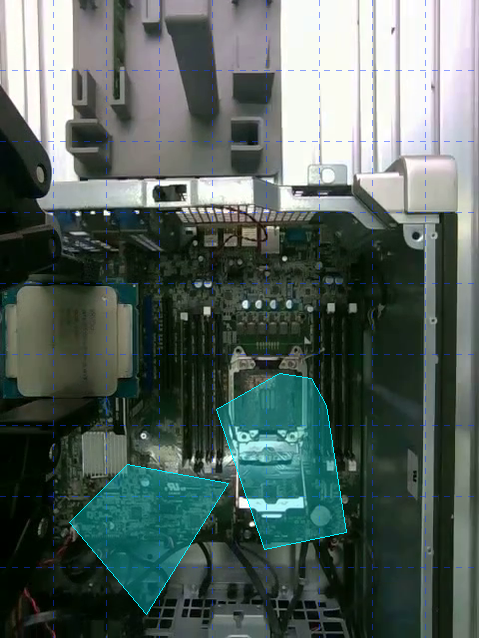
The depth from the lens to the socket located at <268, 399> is 38.3 cm.
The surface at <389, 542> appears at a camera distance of 31.3 cm.
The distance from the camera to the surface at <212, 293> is 38.2 cm.
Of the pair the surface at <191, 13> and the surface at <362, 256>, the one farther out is the surface at <362, 256>.
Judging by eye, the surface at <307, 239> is 38.0 cm from the camera.
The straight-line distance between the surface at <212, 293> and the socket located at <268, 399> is 11.6 cm.
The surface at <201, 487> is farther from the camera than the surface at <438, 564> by 15.4 cm.
